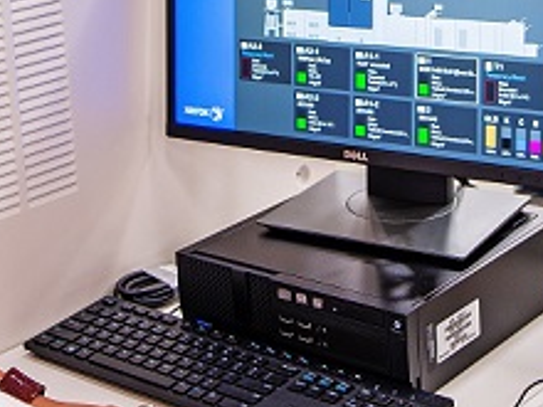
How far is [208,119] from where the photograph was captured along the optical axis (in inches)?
66.0

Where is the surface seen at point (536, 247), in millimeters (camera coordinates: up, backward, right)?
(-46, -1591, 274)

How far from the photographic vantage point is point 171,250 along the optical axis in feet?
5.99

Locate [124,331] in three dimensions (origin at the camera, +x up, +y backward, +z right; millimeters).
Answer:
(-134, -1590, -154)

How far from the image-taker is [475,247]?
1510 millimetres

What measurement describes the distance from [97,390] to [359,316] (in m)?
0.28

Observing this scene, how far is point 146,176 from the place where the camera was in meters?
1.78

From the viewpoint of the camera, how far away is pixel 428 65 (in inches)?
59.0

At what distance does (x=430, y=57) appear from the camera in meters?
1.50

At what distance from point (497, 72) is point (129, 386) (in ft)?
1.53

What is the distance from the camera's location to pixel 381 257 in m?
1.54

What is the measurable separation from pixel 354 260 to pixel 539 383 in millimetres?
219

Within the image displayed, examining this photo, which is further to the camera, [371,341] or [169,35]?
[169,35]

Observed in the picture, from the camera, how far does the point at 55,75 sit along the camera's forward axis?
1651mm

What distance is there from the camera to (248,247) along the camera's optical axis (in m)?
1.59

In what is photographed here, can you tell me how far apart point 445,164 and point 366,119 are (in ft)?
0.32

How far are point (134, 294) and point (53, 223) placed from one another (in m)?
0.12

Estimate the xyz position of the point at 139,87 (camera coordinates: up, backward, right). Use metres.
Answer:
(0.13, -1.76, -0.15)

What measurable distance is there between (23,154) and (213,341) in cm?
30
